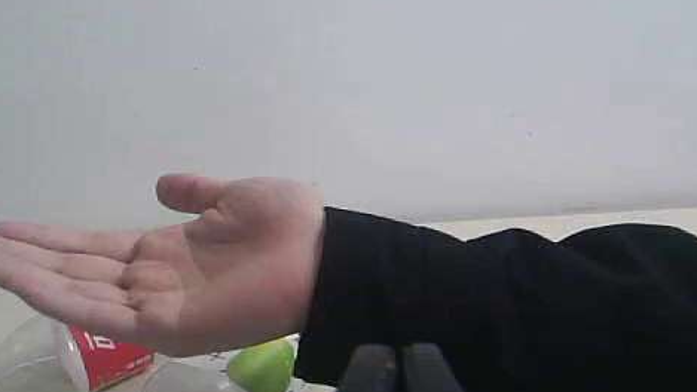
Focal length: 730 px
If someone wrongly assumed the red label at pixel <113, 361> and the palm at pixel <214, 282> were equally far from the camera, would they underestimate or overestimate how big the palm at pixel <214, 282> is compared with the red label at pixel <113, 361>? overestimate
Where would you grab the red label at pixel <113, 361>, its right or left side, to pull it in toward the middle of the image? right
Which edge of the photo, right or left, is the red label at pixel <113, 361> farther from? right
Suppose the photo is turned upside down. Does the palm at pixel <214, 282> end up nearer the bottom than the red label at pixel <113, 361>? yes
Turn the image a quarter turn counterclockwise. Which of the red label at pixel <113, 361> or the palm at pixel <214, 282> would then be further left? the palm
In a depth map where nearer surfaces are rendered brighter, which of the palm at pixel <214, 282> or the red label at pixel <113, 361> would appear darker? the red label
